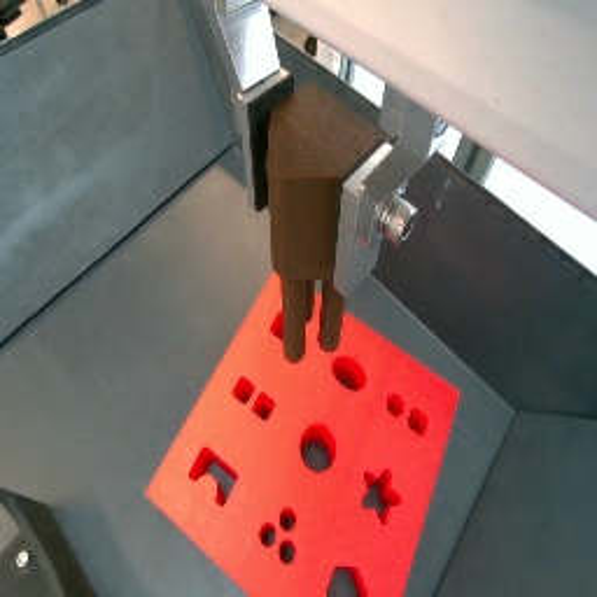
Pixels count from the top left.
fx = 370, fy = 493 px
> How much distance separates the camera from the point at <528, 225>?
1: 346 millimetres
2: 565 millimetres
1
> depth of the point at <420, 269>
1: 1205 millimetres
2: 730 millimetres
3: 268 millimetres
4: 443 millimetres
4
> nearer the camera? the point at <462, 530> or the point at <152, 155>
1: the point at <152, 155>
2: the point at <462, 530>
2
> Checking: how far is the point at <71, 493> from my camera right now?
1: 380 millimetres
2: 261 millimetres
1
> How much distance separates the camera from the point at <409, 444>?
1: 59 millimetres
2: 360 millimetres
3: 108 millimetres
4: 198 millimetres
2
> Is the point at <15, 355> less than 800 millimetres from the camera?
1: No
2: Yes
2
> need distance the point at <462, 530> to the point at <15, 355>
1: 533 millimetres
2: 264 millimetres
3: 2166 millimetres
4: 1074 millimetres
1
